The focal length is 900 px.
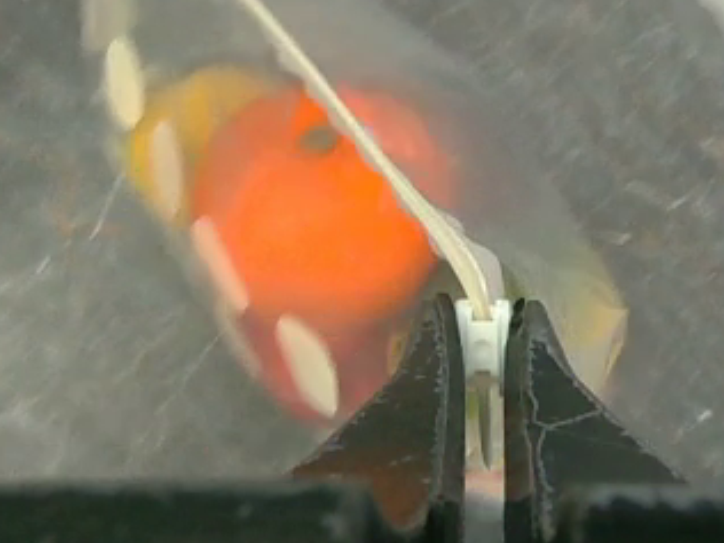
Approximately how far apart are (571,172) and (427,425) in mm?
419

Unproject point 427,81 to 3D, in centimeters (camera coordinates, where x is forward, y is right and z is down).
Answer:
(47.5, 3.5, -10.2)

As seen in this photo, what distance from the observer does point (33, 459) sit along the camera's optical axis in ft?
1.309

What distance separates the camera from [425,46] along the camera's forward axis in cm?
47.8

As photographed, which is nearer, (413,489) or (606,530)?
(606,530)

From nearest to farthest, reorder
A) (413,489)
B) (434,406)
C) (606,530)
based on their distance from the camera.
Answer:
(606,530) < (413,489) < (434,406)

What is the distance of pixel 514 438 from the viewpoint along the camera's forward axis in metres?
0.091

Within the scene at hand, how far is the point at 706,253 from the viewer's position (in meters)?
0.509

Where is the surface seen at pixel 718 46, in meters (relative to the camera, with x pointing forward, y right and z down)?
(0.536, 0.226, -0.143)

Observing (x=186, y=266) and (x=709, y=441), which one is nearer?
(x=186, y=266)

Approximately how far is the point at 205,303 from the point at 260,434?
2.54 inches

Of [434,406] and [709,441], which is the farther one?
[709,441]

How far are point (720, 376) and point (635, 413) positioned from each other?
6.2 centimetres

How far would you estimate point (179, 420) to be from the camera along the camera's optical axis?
0.416 meters

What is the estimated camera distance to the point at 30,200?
413 millimetres

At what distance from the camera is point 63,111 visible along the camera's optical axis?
1.387 ft

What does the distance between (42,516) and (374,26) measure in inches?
18.04

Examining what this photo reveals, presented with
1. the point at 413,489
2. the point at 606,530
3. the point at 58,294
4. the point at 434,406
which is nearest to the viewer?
the point at 606,530

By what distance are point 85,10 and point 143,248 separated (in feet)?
0.379

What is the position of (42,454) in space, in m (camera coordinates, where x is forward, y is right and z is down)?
(0.400, -0.130, 0.075)

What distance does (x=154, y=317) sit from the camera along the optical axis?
1.378 feet

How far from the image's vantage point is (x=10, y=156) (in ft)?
1.357
